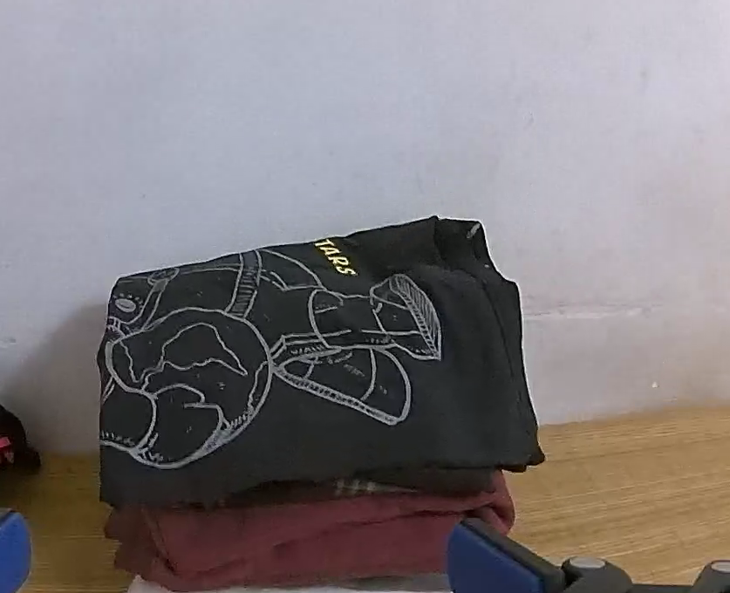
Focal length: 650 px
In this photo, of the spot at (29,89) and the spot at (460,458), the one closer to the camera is the spot at (460,458).
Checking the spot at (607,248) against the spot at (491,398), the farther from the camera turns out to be the spot at (607,248).
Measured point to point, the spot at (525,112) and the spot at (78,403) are 622 mm apart.
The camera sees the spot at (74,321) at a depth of 693 mm.
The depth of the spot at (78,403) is 732 mm.
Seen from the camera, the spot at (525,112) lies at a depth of 709 mm.
